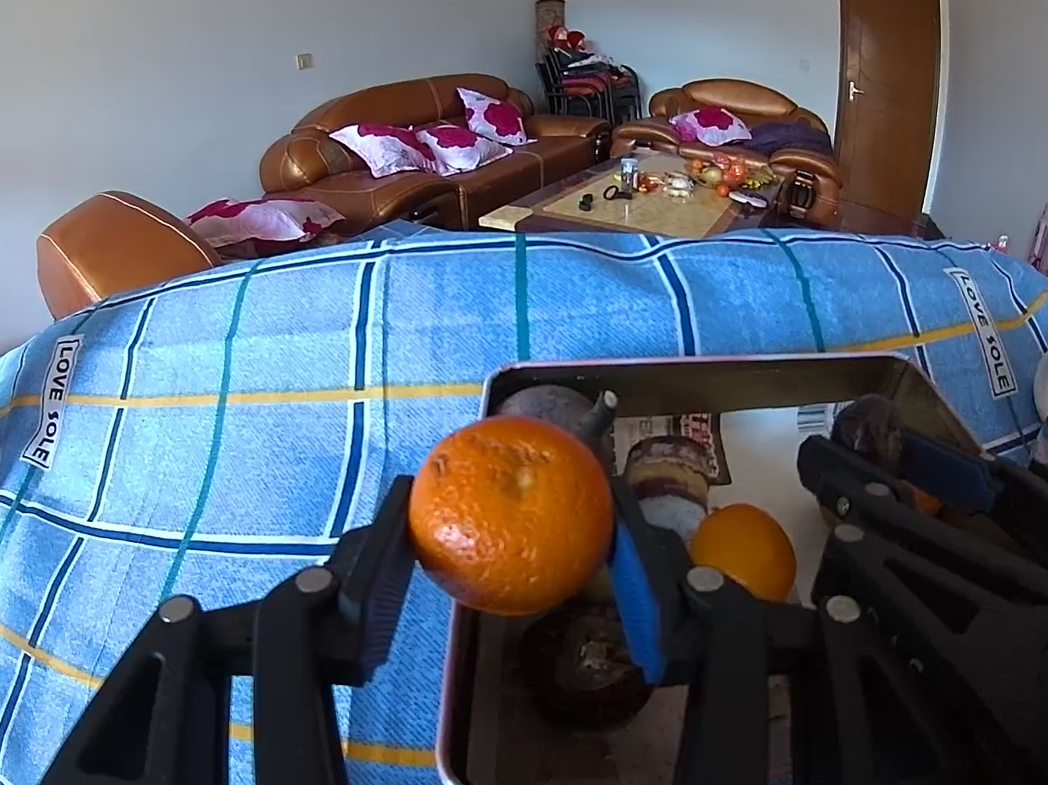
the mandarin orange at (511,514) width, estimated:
0.04 m.
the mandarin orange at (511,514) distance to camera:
0.09 m.
